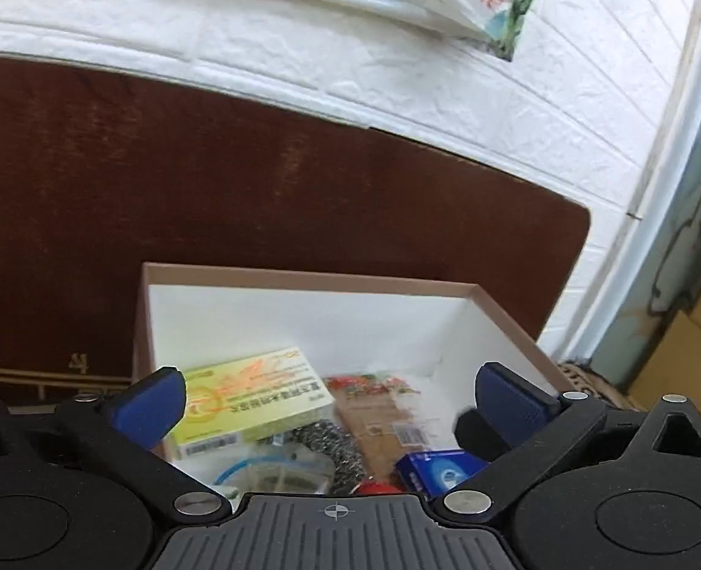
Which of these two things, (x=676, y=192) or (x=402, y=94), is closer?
(x=402, y=94)

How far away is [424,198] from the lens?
37.1 centimetres

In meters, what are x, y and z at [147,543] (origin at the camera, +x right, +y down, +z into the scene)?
(-0.026, 0.034, 0.048)

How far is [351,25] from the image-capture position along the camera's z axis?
11.73 inches

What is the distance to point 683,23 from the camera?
511mm

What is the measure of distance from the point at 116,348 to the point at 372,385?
225 millimetres

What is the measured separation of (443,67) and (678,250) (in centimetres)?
86.4

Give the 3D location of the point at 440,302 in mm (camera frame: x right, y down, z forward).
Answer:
(83, 17, 416)

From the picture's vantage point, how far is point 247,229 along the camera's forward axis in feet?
1.021

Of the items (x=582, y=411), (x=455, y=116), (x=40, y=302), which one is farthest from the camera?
(x=455, y=116)

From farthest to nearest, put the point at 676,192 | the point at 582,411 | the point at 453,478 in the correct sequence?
the point at 676,192 > the point at 453,478 > the point at 582,411

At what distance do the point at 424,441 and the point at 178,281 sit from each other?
0.800 feet

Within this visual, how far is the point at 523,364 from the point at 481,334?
55 millimetres

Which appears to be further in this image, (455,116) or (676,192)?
(676,192)

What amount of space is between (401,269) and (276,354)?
0.130m

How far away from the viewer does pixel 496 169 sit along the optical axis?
1.298ft

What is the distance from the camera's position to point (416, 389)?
440 millimetres

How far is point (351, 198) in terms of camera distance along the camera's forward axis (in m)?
0.338

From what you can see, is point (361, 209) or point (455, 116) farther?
point (455, 116)

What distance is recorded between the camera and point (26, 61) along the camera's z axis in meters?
0.187

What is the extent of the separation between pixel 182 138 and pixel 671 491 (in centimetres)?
28.3

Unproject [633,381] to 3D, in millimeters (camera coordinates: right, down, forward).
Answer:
(801, 282, 1102)

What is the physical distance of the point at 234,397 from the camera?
322 millimetres
